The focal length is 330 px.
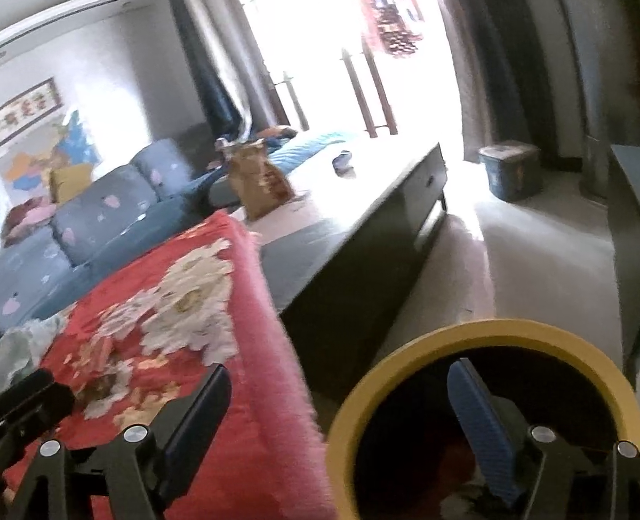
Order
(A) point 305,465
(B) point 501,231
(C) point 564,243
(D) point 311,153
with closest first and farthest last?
(A) point 305,465, (C) point 564,243, (B) point 501,231, (D) point 311,153

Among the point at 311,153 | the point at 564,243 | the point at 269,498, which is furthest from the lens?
the point at 311,153

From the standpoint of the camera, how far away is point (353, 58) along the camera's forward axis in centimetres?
212.1

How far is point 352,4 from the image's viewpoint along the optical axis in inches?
74.93

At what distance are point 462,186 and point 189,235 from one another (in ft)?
5.211

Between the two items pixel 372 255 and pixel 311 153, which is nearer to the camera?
pixel 372 255

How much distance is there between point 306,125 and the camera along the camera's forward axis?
2732 millimetres

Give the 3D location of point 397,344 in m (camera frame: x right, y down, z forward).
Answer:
(0.240, 0.263, 0.985)

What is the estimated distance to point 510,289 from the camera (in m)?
0.988

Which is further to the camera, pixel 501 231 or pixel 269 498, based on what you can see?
pixel 501 231

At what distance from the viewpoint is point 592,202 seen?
3.895 ft

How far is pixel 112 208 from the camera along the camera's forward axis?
2.380m

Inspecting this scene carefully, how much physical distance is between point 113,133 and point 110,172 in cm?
45.1

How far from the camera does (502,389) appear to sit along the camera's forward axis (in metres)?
0.289

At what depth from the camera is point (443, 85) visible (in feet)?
7.314

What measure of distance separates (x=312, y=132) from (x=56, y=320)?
81.66 inches

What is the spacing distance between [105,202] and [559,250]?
3.090 m

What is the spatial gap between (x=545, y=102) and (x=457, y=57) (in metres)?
0.541

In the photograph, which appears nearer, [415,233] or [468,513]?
[468,513]

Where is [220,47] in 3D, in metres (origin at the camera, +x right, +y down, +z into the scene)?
(-0.887, -1.881, 2.361)

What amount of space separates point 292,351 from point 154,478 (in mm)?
337

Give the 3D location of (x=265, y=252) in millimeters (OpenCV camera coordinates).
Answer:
(-144, -21, 863)

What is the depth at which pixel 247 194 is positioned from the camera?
112.1cm
